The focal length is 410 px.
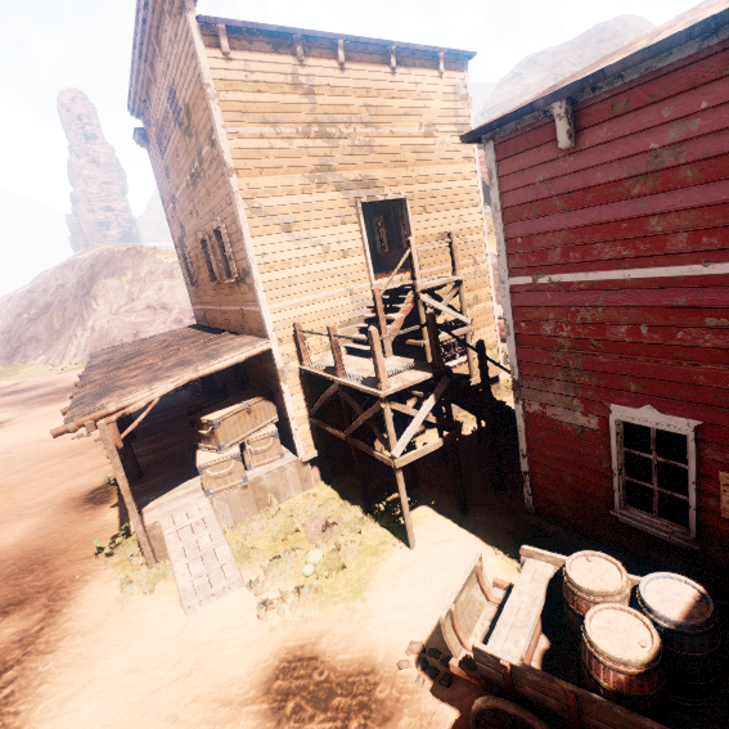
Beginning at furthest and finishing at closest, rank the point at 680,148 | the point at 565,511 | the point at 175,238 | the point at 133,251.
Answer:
the point at 133,251 → the point at 175,238 → the point at 565,511 → the point at 680,148

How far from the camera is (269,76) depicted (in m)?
9.44

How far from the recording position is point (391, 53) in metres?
10.8

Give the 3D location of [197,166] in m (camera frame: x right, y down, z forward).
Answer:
(-4.56, -5.45, 11.29)

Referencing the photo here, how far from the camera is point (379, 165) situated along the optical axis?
11.2m

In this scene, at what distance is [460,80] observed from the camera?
40.3 feet

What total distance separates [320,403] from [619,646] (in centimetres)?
723

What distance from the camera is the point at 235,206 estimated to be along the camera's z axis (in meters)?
9.46

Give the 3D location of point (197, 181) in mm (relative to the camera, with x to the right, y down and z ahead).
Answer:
(-4734, -5211, 11723)

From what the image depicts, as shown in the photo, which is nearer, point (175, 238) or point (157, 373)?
point (157, 373)

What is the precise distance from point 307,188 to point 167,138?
21.3 ft

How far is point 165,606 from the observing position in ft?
27.2

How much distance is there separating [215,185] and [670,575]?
452 inches

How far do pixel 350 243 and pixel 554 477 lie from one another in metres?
7.63

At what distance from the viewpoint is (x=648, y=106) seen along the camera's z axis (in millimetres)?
3952

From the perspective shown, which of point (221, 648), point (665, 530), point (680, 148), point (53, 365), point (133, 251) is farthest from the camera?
point (133, 251)

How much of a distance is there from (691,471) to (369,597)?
17.8ft

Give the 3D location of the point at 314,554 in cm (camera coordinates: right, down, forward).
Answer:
(-98, 378, 839)

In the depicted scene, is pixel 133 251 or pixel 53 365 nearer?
pixel 53 365

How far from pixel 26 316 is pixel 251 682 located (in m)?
72.8

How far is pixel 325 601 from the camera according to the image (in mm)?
7523

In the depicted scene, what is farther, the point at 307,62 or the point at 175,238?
the point at 175,238

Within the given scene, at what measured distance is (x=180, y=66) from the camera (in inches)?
393
